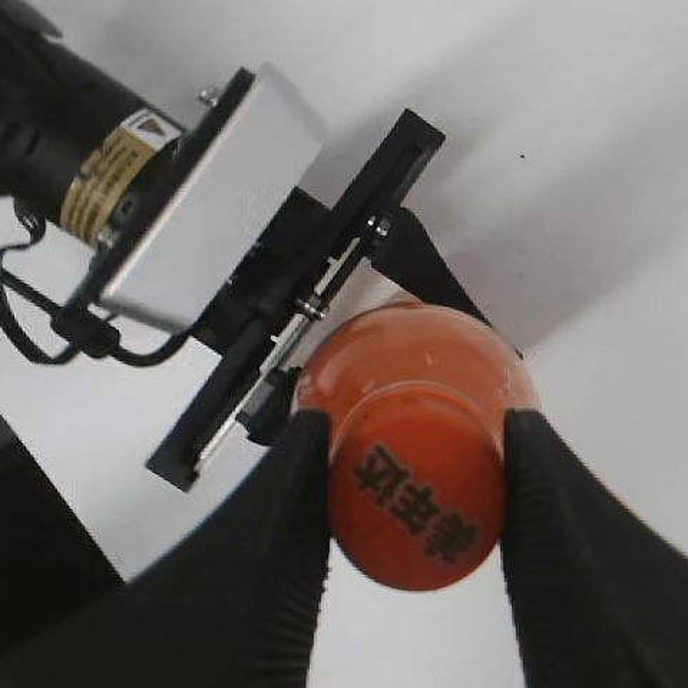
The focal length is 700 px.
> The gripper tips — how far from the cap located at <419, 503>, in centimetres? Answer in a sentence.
The gap from the gripper tips to the cap located at <419, 503> is around 1.4 centimetres.
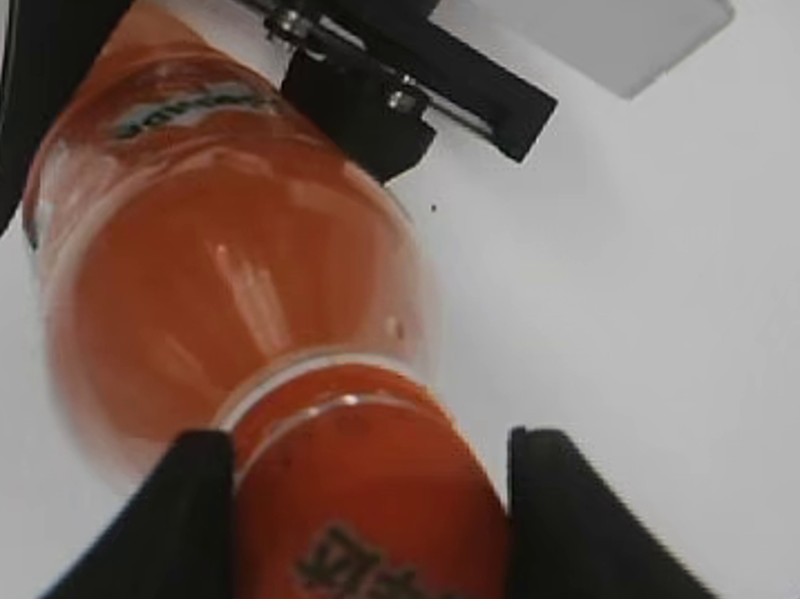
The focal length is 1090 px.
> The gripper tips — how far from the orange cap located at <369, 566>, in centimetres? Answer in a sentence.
The gap from the gripper tips to the orange cap located at <369, 566> is around 1.4 centimetres.
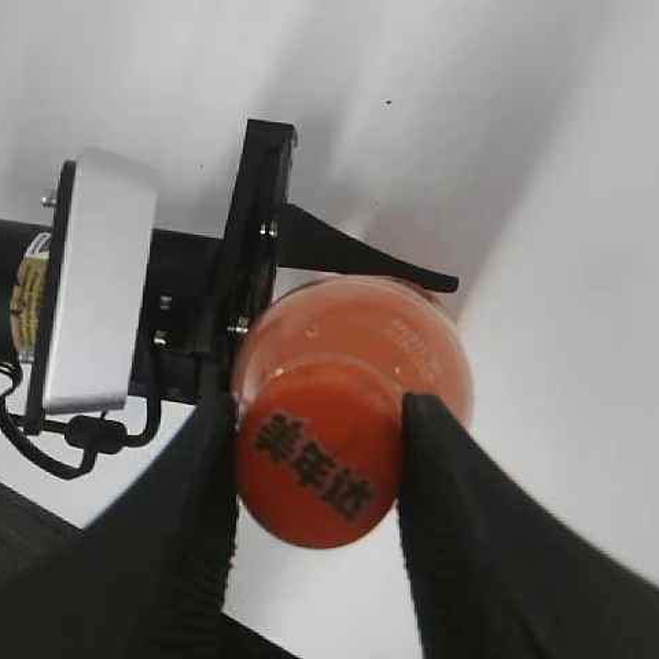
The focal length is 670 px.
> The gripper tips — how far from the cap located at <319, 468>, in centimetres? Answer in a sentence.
The gap from the gripper tips to the cap located at <319, 468> is around 1.3 centimetres.
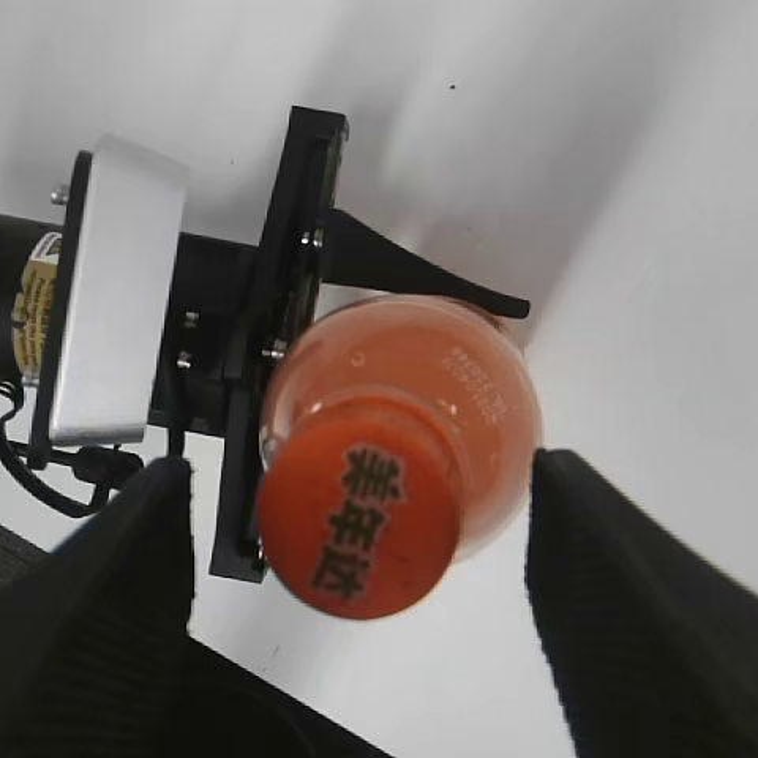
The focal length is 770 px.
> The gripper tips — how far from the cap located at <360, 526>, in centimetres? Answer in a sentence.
The gap from the gripper tips to the cap located at <360, 526> is around 1.3 centimetres.
